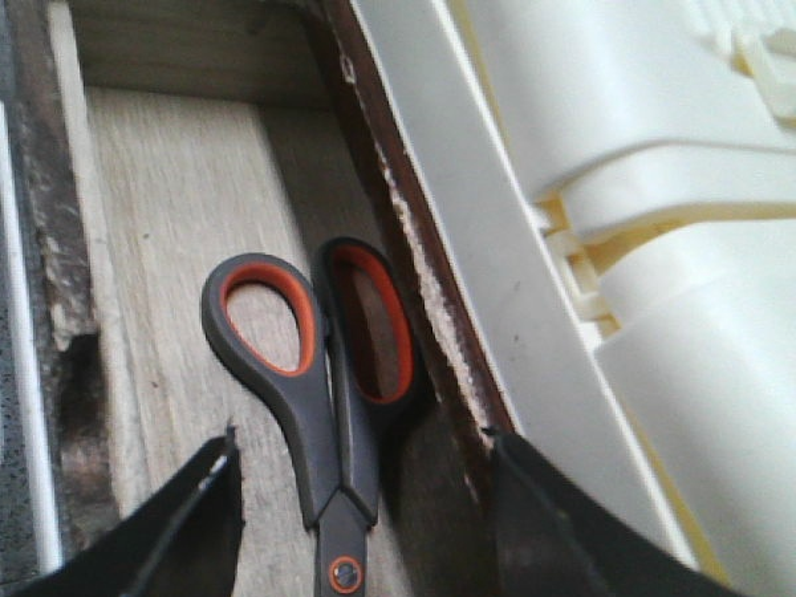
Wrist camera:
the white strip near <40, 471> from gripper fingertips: 2.9 in
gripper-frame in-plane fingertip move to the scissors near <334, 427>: left: 0.5 in / down: 1.6 in
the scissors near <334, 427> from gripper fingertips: 3.8 in
